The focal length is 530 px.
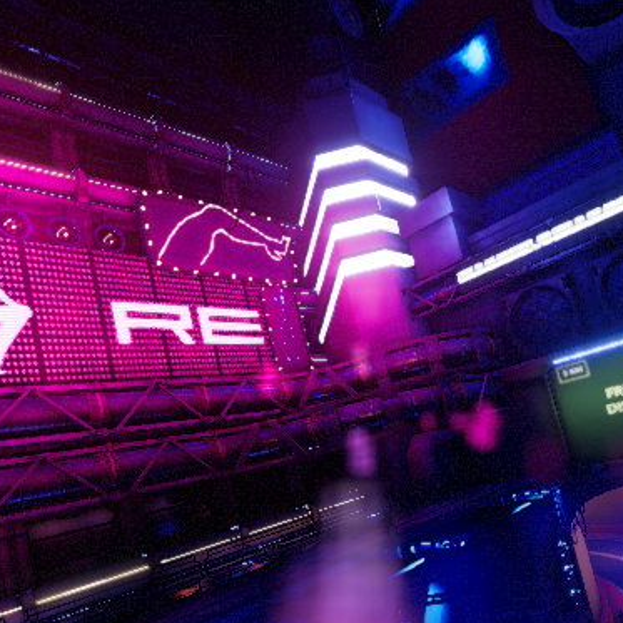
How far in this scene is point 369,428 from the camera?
78.7 ft

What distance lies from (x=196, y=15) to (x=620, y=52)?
48408 millimetres

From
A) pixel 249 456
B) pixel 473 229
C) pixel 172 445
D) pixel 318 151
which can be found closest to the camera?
pixel 172 445

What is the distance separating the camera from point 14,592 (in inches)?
797

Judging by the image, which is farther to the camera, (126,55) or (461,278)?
(126,55)

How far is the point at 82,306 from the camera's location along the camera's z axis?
2522 centimetres

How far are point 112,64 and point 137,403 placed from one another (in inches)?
1123

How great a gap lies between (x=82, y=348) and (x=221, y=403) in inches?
259

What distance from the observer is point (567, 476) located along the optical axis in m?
24.4

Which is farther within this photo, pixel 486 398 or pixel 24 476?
pixel 486 398

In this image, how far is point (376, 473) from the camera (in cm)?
3294

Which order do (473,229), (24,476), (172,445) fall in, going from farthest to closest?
(473,229) → (172,445) → (24,476)

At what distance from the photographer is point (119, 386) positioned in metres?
23.3

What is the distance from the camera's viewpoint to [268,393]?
94.2 feet

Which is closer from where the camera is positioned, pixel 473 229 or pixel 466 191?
pixel 473 229

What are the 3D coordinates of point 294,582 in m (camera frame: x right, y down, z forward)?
(-0.48, 7.64, 14.16)

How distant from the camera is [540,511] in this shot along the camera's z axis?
26773mm

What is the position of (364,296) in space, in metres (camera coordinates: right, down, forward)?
(3.59, -0.79, 35.36)

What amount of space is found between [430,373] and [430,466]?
518 centimetres

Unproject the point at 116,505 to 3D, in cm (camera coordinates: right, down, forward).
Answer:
(-897, 904, 2446)

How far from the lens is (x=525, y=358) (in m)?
30.3

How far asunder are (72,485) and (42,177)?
14.7 m

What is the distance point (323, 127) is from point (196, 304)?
1669 cm
